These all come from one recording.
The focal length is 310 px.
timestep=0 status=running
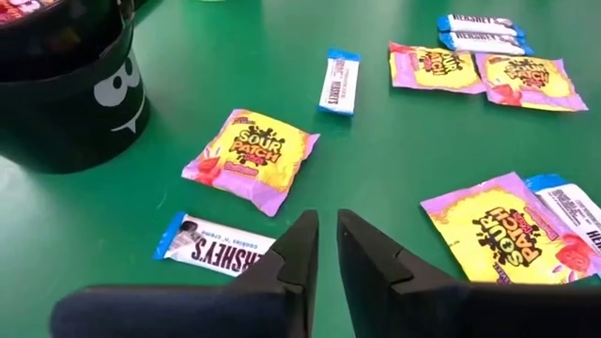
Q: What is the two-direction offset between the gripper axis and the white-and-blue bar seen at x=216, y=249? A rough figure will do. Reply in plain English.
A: Translate 0.06 metres to the left and 0.05 metres down.
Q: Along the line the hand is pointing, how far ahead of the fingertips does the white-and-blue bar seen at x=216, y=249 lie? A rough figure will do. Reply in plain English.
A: Still 0.06 metres.
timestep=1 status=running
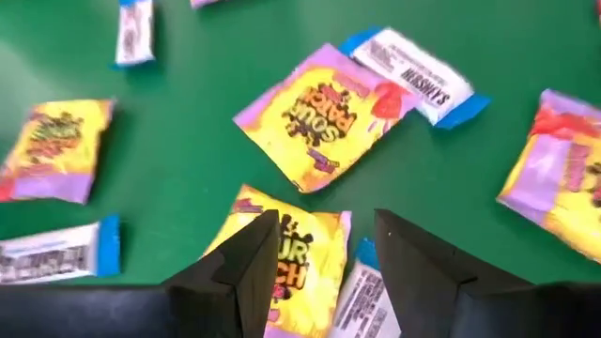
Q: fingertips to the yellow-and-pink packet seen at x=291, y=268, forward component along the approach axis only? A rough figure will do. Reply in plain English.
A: That'd be 0.02 metres.
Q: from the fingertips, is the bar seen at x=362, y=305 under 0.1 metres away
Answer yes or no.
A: Yes.
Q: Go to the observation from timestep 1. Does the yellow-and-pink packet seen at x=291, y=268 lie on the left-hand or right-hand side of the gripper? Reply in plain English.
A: Left, judging by the image.
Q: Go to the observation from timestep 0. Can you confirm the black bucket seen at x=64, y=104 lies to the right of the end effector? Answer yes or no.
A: No.
